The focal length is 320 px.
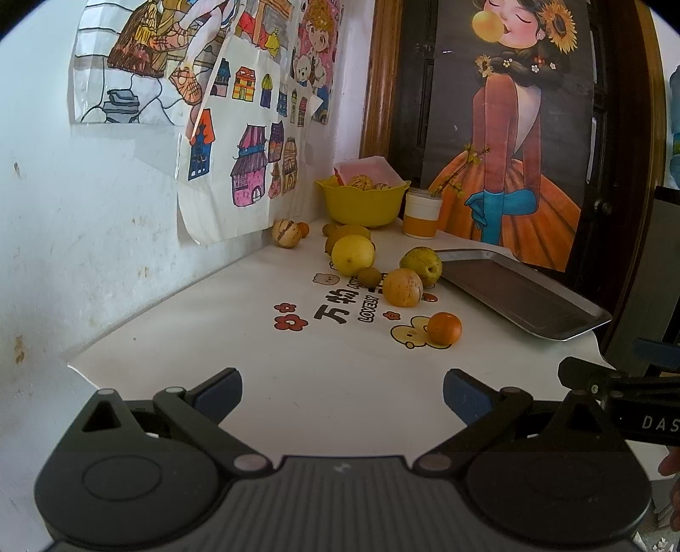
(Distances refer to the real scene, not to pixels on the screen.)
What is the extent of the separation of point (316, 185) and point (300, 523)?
2.348ft

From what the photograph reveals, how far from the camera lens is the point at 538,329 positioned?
303mm

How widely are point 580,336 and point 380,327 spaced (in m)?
0.261

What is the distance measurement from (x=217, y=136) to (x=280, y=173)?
0.548 ft

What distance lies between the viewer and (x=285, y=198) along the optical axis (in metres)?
0.529

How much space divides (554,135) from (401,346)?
1019 millimetres

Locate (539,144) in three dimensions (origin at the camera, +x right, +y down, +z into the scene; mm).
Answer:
(656, -500, 808)

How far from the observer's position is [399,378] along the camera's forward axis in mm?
228

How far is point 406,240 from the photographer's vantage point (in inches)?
25.39

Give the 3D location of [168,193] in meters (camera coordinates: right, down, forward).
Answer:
(-0.172, -0.100, 0.266)

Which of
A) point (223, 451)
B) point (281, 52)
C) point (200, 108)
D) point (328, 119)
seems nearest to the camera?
point (223, 451)

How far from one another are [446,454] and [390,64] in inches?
34.73

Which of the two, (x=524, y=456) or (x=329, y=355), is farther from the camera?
(x=329, y=355)

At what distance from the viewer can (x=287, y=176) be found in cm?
50.8

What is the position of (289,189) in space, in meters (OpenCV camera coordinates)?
(-0.093, -0.186, 0.532)

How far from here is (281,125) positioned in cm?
42.6

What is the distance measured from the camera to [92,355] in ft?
0.598

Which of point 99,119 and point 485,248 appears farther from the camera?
point 485,248

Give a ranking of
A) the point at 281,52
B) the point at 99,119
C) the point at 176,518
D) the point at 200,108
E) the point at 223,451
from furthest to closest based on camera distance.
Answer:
the point at 281,52
the point at 200,108
the point at 99,119
the point at 223,451
the point at 176,518

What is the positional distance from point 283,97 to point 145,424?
498 millimetres

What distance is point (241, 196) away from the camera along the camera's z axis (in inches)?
15.26

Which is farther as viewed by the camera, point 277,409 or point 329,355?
point 329,355

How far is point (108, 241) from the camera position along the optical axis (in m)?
0.205
